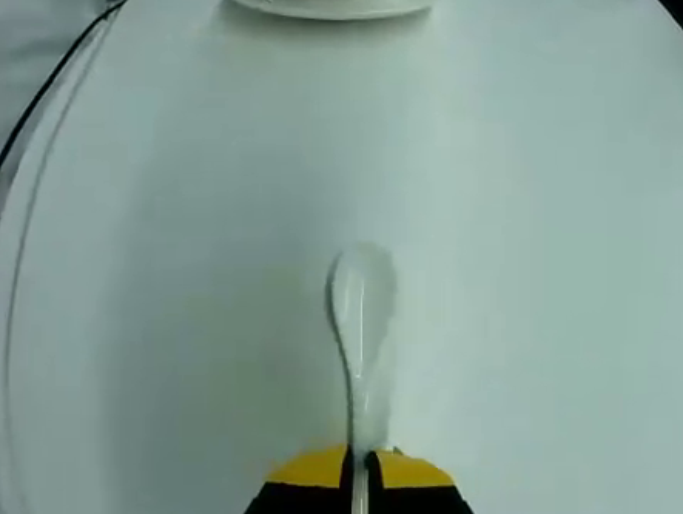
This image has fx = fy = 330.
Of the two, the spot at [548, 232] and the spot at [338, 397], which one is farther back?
the spot at [548, 232]
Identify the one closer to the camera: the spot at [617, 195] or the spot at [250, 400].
the spot at [250, 400]
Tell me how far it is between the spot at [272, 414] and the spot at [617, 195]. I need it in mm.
roughly 245 millimeters
